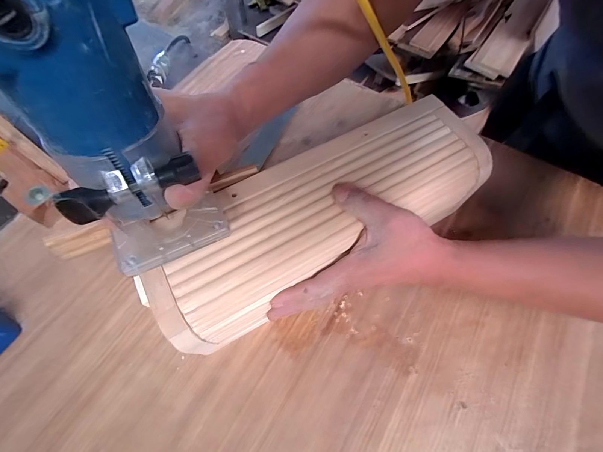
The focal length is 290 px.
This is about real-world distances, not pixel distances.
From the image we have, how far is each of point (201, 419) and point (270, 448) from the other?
0.079 meters

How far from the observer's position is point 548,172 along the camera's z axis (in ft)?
1.422

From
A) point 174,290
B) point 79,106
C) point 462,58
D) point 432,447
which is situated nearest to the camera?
point 79,106

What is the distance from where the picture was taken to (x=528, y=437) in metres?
0.292

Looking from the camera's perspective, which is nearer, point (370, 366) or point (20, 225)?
point (370, 366)

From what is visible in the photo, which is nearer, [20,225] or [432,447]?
[432,447]

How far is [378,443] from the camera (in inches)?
11.71

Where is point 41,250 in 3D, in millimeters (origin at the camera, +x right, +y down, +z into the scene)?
(-345, 33, 383)

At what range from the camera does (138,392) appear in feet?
1.050

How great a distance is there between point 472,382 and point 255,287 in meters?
0.262

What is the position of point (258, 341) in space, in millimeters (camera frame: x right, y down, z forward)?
(-51, 135, 339)

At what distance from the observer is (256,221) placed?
11.00 inches

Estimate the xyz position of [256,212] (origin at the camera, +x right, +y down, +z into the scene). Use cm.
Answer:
(-4.4, -1.3, 28.3)

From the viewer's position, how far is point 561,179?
427mm

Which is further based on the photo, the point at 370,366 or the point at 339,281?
the point at 370,366

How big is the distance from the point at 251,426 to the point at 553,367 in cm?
34.1

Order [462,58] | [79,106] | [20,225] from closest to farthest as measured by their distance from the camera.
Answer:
1. [79,106]
2. [20,225]
3. [462,58]

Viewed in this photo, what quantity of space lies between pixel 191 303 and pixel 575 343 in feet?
1.402

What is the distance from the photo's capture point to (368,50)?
331 millimetres

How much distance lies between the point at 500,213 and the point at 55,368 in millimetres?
598

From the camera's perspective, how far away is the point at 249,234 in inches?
10.78

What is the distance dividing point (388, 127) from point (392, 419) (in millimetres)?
317

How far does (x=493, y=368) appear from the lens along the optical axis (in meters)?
0.323
